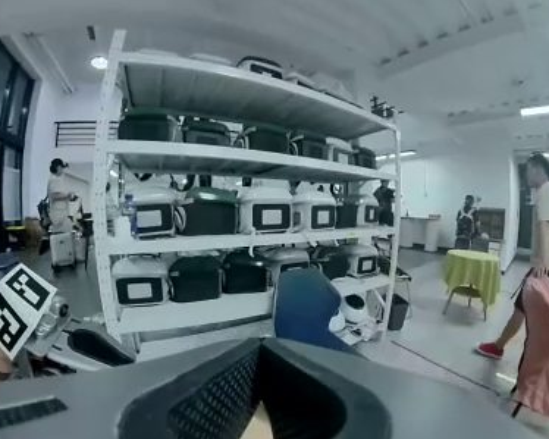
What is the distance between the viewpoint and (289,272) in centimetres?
123.8

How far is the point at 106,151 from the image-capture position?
755mm

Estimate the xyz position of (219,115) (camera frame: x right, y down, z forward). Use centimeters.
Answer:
(-40.0, -77.6, 152.9)

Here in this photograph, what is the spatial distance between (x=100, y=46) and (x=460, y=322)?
7.90m

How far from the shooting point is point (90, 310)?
4.976 ft

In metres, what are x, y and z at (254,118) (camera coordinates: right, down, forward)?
(-0.146, -0.779, 1.615)

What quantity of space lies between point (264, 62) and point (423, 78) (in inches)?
96.08

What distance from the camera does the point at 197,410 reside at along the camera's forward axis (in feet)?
0.19

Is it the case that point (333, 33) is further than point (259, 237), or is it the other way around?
point (333, 33)

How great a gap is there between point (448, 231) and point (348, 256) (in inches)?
170.80

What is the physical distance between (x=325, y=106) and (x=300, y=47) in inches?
37.20

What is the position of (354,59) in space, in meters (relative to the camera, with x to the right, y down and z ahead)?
(0.903, -1.780, 2.113)

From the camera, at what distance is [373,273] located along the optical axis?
1.83 metres

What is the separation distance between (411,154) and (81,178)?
31.019 feet

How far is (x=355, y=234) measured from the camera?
57.69 inches

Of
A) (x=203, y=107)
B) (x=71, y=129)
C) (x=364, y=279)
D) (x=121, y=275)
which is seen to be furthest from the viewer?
(x=71, y=129)

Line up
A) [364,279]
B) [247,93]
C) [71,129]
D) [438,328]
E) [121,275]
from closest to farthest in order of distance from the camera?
[121,275]
[247,93]
[364,279]
[438,328]
[71,129]

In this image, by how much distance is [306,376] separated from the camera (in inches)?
2.83

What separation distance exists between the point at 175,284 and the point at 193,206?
0.43 meters

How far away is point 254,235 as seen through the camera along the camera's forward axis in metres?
1.11

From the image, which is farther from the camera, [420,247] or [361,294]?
[420,247]

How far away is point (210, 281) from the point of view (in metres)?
1.18

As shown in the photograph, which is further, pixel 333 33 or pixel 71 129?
pixel 71 129
